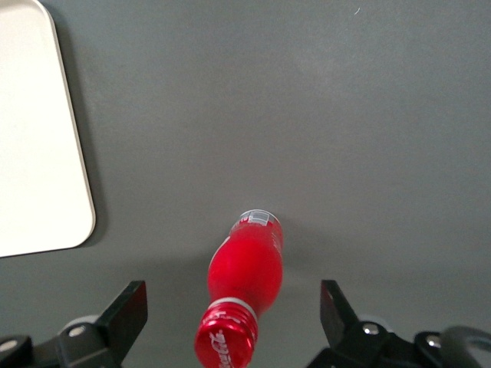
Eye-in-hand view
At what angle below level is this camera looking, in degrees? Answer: 81 degrees.
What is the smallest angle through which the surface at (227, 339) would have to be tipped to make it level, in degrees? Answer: 2 degrees.
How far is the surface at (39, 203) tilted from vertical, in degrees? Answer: 90 degrees.
